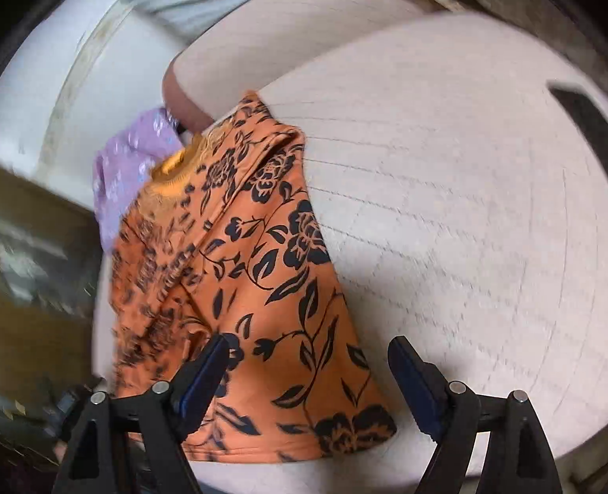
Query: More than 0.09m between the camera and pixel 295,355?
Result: yes
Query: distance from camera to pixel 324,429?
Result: 0.140m or so.
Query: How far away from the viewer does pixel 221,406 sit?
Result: Depth: 0.175m.
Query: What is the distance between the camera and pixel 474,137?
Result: Roughly 0.173m from the viewpoint.
